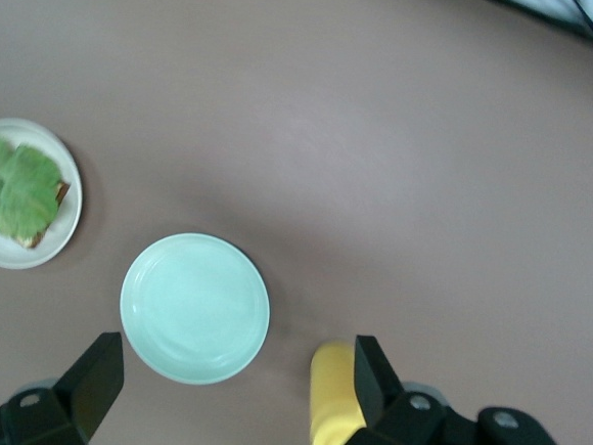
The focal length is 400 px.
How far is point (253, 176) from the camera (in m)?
0.515
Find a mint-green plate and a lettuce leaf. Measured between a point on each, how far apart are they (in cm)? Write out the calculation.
Mint-green plate: at (194, 297), depth ≈ 52.5 cm
Lettuce leaf: at (24, 178), depth ≈ 52.8 cm
Offset in the image plane ≈ 28.0 cm
Depth offset = 52.8 - 52.5 = 0.3 cm
Distance = √(offset in the image plane² + depth offset²) = √(28.0² + 0.3²) = 28.0 cm
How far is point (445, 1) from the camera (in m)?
0.475
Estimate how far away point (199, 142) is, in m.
0.521
